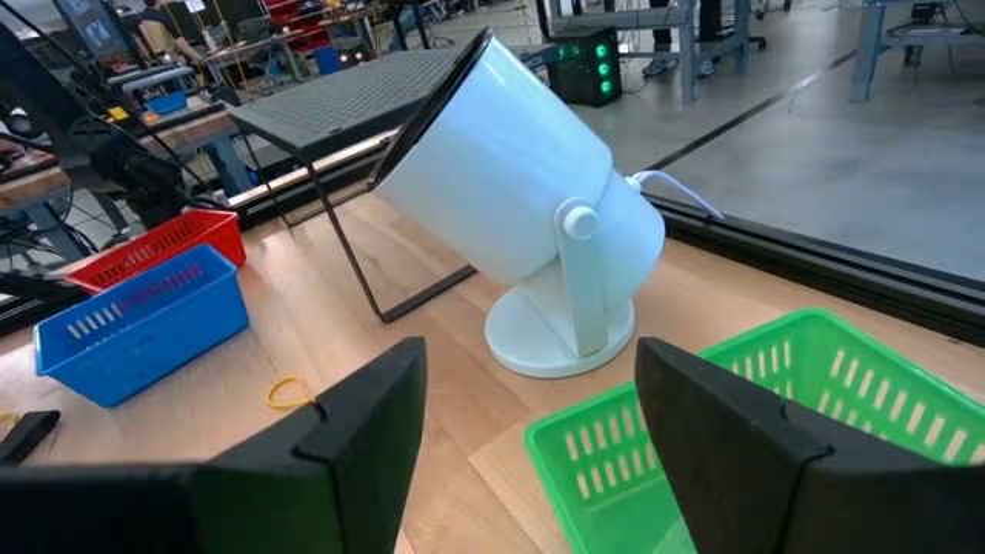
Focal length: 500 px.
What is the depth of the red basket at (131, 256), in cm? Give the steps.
Physical size ~ 16.2 cm
Opposite edges: (92, 261), (238, 233)
Size in the image = sqrt((238 - 92)**2 + (261 - 233)**2) = 149 px
Depth = focal length * physical size / size in the image = 500 * 16.2 / 149 = 54.4 cm
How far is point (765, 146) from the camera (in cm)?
224.6
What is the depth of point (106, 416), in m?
0.396
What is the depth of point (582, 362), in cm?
30.7
